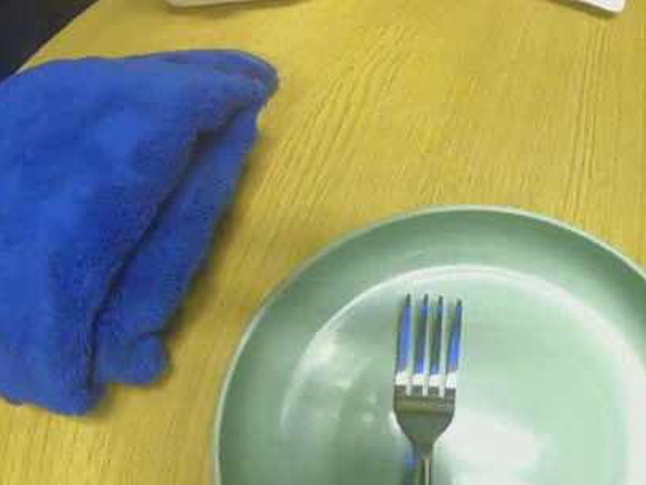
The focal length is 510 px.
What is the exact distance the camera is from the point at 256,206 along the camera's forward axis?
24.7cm

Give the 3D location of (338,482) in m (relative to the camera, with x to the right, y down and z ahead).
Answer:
(0.002, 0.102, 0.175)

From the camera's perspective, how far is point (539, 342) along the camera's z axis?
19.3 centimetres

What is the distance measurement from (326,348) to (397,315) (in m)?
0.032

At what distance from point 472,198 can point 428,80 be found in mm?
97

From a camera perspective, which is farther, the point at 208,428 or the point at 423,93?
the point at 423,93

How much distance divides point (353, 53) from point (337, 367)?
0.712 ft

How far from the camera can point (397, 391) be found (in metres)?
0.188

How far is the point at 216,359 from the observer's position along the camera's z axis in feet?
0.692

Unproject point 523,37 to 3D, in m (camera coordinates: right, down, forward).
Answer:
(0.116, -0.168, 0.307)

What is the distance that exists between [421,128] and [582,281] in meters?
0.126

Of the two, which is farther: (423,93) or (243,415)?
(423,93)

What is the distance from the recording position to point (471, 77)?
0.935 ft

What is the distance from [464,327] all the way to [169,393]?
0.129m

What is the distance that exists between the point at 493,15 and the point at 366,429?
31.8 cm

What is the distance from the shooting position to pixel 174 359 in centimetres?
21.3

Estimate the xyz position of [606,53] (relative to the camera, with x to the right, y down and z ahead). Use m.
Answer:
(0.176, -0.167, 0.302)

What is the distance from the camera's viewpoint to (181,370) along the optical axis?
0.689 feet

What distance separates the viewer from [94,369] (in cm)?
18.6

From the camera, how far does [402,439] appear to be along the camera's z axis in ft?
0.594

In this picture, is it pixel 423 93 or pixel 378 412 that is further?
pixel 423 93
